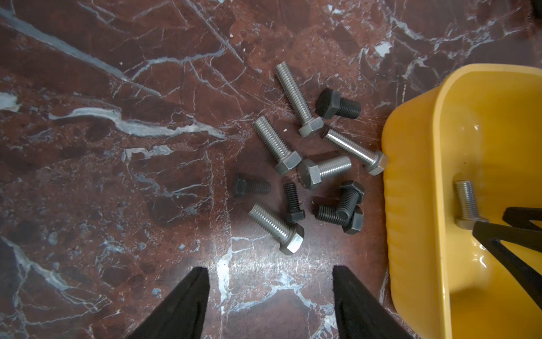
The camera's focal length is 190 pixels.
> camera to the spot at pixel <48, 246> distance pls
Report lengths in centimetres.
13.9 centimetres
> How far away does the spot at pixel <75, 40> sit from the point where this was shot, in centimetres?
14.4 centimetres
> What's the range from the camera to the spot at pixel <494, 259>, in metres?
0.225 metres
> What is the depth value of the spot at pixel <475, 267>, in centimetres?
22.8 centimetres
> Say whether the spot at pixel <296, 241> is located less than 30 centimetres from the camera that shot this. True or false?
True
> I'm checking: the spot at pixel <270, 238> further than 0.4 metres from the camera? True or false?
False
